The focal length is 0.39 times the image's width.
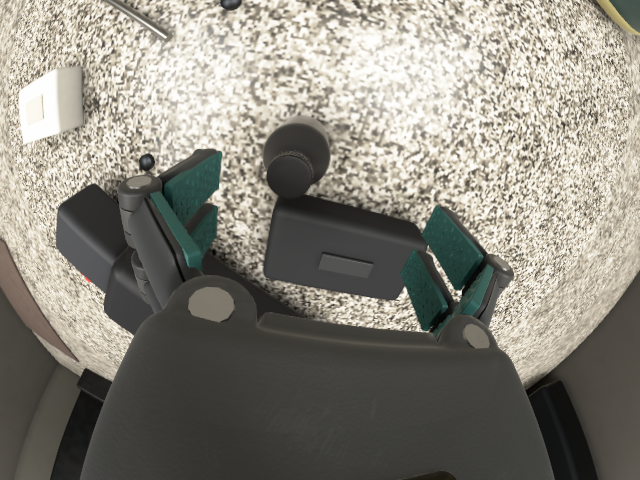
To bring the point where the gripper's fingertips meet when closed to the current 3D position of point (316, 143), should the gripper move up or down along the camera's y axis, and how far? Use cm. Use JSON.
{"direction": "up", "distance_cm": 5.8}

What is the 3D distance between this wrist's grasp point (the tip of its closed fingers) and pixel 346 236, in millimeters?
127

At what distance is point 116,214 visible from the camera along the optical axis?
0.235 meters

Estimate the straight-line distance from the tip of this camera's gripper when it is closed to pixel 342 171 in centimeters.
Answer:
15.9

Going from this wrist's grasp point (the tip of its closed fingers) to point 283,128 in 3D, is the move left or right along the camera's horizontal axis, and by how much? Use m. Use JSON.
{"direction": "left", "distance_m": 0.028}

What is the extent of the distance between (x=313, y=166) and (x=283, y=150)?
2.4cm

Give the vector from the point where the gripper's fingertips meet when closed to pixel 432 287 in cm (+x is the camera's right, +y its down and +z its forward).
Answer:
(5.4, 3.4, -1.6)

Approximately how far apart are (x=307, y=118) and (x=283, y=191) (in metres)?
0.105

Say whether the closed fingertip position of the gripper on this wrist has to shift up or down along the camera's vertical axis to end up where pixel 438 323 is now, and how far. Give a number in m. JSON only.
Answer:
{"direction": "down", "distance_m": 0.051}

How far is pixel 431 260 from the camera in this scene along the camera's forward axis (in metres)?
0.132

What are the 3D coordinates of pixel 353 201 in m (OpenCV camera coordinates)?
(0.040, -0.046, 0.291)

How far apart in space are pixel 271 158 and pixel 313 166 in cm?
3.1

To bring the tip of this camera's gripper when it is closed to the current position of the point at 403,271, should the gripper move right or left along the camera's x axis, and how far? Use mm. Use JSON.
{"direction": "right", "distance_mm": 49}

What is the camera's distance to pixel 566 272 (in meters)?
0.375

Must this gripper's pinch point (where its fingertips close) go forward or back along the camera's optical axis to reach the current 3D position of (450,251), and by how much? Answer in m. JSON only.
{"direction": "back", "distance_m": 0.025}

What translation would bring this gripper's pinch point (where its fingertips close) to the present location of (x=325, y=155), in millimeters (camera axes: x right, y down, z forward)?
(2, -52, 47)

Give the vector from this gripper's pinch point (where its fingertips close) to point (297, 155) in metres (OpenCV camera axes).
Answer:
(-0.015, -0.038, 0.008)

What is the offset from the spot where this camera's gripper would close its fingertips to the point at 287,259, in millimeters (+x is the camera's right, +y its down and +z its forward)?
(-37, 32, 140)

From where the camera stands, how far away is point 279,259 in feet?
0.883

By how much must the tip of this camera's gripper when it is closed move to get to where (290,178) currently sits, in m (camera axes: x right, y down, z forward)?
(-0.019, -0.025, 0.013)
